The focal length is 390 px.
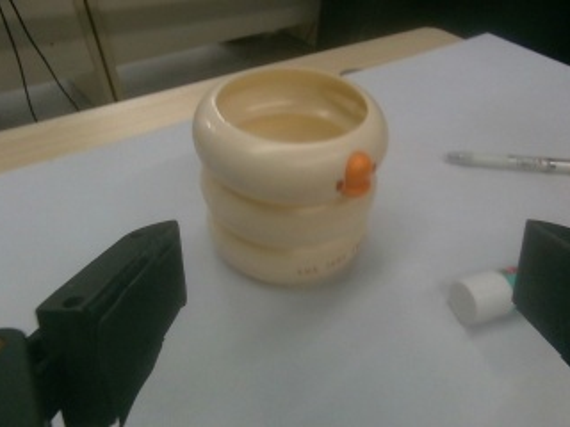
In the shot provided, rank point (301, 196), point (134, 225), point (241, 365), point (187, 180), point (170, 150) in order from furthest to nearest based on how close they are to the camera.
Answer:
point (170, 150), point (187, 180), point (134, 225), point (241, 365), point (301, 196)

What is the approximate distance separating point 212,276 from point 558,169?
30.4 cm

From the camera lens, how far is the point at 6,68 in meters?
1.181

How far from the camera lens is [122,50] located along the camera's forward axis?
135.9cm

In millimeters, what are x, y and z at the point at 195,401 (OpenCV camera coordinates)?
(-43, 91, 189)

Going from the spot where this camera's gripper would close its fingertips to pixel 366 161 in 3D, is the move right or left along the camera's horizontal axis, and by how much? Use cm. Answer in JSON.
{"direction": "right", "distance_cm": 2.0}

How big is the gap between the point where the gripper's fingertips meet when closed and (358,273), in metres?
0.139

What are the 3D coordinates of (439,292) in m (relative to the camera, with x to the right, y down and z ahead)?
(0.096, 0.050, 0.235)

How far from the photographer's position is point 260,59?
1976 mm

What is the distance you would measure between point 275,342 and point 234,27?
1.588 m

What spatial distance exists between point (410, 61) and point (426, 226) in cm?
28.7

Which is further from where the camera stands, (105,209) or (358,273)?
(105,209)

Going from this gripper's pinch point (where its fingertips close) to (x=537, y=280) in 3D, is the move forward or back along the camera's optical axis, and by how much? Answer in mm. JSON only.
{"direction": "back", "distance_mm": 28}

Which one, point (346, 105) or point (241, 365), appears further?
point (346, 105)

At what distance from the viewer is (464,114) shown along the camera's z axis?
388mm

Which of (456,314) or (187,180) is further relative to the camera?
(187,180)

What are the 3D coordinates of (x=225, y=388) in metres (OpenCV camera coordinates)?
(-0.029, 0.087, 0.194)

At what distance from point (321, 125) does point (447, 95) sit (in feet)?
0.809

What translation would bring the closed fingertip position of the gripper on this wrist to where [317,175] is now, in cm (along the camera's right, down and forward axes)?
(-0.2, -2.5, 6.1)

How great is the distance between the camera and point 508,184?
0.312m

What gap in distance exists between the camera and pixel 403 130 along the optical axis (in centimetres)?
36.2

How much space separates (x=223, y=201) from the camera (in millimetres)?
201

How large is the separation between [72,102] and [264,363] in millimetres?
1741

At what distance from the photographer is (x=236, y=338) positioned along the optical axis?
21.2 centimetres

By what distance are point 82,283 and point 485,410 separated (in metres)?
0.200

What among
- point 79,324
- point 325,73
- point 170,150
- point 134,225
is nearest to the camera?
point 79,324

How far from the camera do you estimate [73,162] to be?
0.312m
